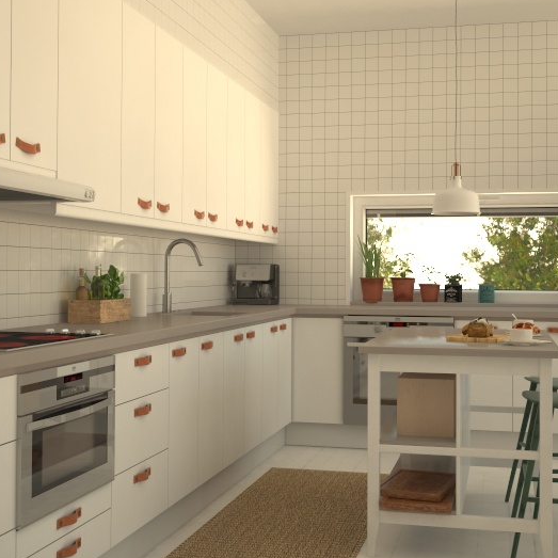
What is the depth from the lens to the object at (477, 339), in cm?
423.7
